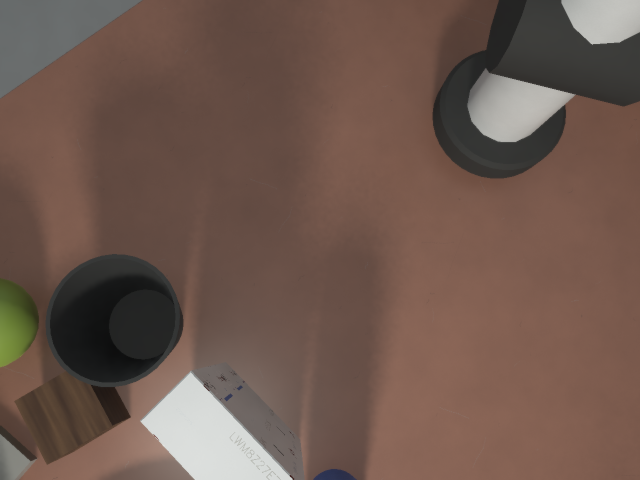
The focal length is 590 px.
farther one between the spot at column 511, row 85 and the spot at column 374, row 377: the spot at column 374, row 377
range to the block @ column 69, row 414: 44 cm
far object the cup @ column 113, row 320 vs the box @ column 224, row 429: the cup
